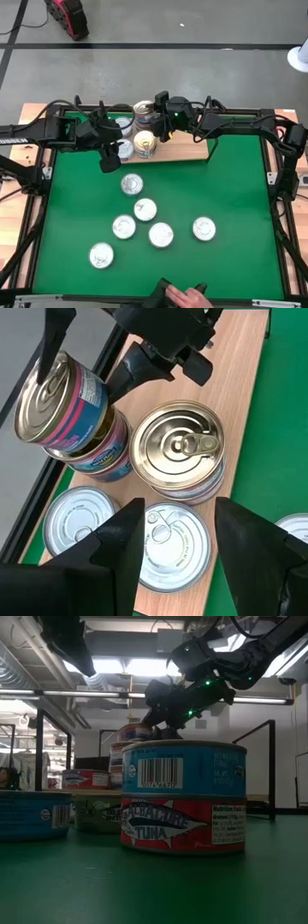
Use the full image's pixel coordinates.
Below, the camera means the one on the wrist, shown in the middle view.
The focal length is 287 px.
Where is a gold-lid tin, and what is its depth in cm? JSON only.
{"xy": [179, 449], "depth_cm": 24.8}
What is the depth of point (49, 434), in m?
0.233
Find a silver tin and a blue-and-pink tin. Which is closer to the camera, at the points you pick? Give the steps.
Silver tin: pixel (175, 545), depth ≈ 27.1 cm
Blue-and-pink tin: pixel (62, 399), depth ≈ 22.4 cm
Comparison: 22.4 < 27.1
Answer: blue-and-pink tin
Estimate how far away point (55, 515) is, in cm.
32.0
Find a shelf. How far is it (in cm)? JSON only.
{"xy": [237, 363], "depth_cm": 36.2}
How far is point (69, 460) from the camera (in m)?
0.278
